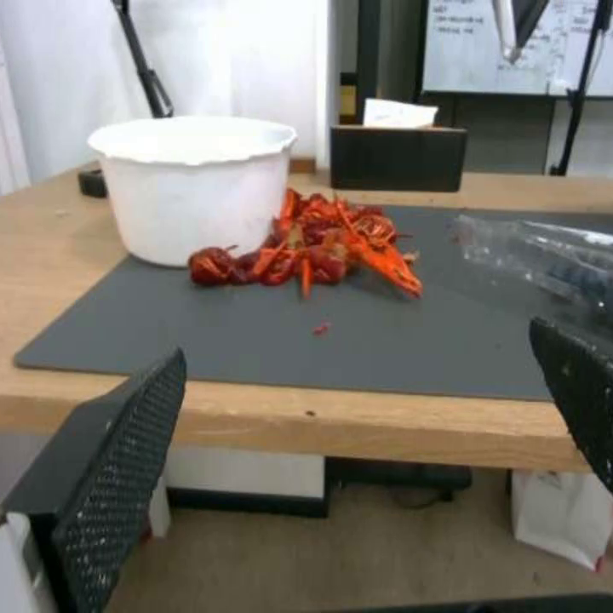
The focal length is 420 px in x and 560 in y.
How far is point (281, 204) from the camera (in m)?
0.490
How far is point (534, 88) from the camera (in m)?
2.336
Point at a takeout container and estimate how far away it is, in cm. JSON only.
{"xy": [194, 181], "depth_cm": 40.1}
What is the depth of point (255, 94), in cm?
86.5
